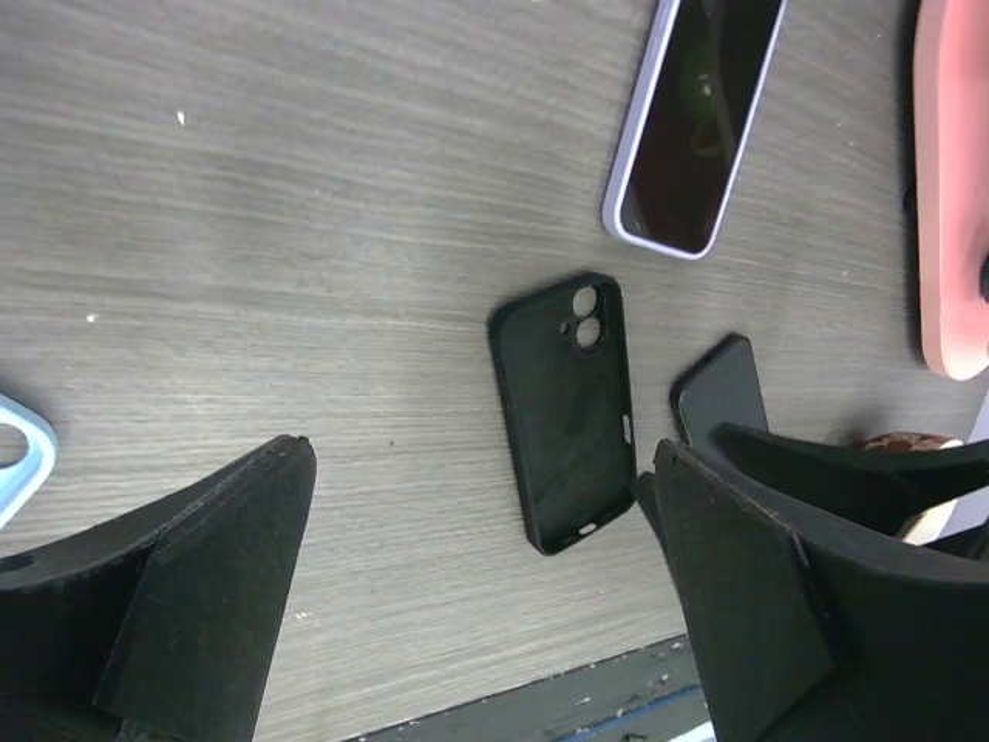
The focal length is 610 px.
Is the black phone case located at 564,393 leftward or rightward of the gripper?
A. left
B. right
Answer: B. right
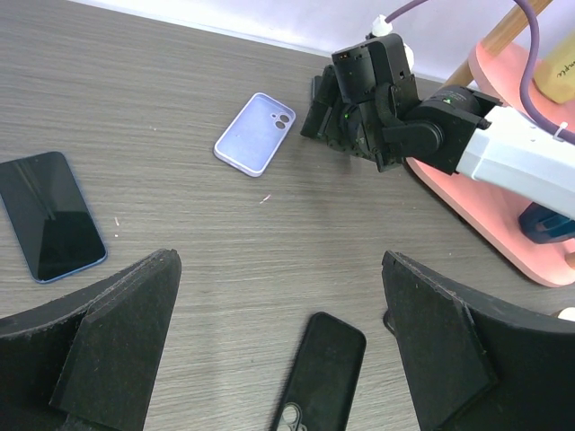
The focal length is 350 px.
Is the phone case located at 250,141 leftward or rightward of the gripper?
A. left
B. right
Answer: A. left
